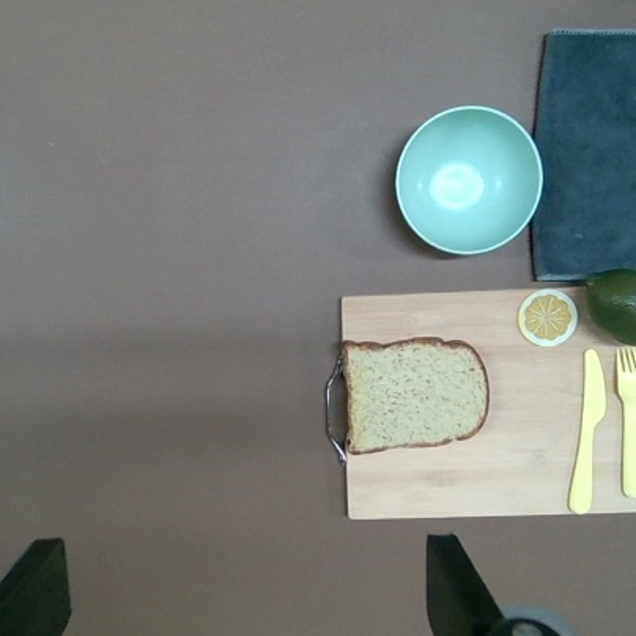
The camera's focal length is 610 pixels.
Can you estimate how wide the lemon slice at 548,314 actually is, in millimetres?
58 mm
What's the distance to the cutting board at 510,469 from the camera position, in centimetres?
63.0 cm
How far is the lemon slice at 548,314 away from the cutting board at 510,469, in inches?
6.5 in
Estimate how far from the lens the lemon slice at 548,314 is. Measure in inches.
23.9 in
